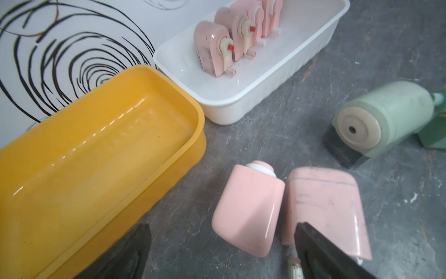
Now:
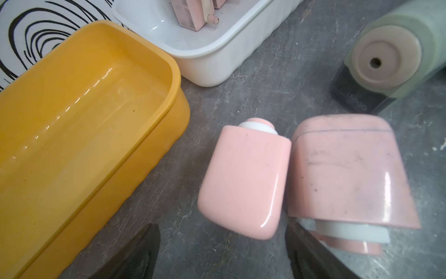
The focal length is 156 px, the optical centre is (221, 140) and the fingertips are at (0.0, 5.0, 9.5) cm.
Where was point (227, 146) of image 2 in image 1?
[236, 181]
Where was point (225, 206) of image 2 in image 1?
[233, 227]
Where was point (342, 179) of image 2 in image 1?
[318, 216]
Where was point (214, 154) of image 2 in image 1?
[226, 187]
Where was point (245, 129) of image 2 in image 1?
[251, 169]
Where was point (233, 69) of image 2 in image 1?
[245, 113]
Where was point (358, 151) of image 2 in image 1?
[331, 197]
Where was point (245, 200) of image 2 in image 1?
[248, 224]
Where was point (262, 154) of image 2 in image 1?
[262, 191]
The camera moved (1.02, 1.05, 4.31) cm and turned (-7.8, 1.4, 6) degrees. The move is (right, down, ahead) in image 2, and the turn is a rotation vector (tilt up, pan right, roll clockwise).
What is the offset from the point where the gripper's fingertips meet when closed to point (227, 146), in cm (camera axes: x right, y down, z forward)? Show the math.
Same point in image 1: (236, 181)
Lens distortion: small, but non-square pixels can throw off triangulation
Depth ≈ 11.2 cm
Right of the camera = (x - centre x) · depth / focal length = (227 - 221) · 11.2 / 156 = 0.4 cm
Down from the camera = (y - centre y) · depth / focal length = (146 - 140) · 11.2 / 156 = 0.4 cm
From the fingertips = (right, down, depth) - fingertips = (0.4, 0.4, 11.2) - (0.0, 5.0, 9.5) = (0.4, -4.6, 1.7) cm
Would the fingertips close on that exact spot? no
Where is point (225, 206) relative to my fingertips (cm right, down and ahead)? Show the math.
Same point in image 1: (233, 227)
Lens distortion: small, but non-square pixels can throw off triangulation
Depth ≈ 9.8 cm
Right of the camera ≈ 0.3 cm
Down from the camera ≈ 3.8 cm
From the fingertips = (right, down, depth) - fingertips = (0.3, 3.8, 9.8) - (0.0, 5.0, 9.5) = (0.3, -1.2, 0.3) cm
Would the fingertips close on that exact spot? maybe
